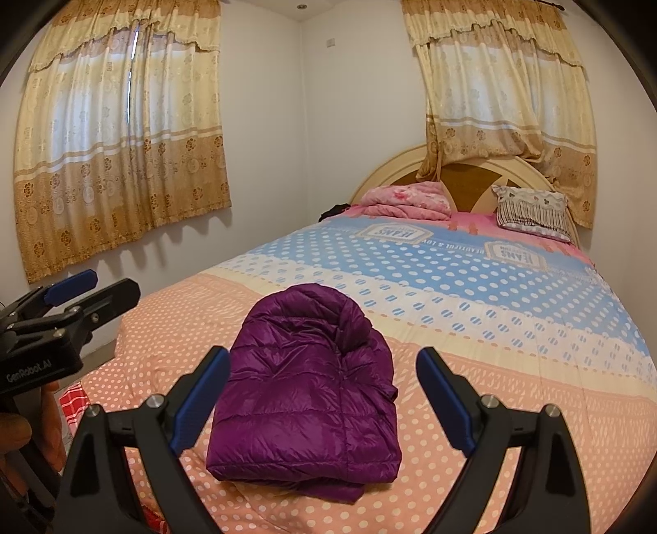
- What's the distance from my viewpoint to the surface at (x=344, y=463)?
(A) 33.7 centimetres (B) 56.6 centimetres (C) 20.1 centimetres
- C
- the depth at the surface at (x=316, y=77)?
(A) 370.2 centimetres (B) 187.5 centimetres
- B
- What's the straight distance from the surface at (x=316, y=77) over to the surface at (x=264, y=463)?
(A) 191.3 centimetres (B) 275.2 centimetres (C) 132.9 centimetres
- B
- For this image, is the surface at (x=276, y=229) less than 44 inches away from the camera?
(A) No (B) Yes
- A
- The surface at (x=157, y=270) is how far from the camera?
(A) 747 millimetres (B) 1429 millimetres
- B
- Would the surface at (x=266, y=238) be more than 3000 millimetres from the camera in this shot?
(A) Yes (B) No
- B
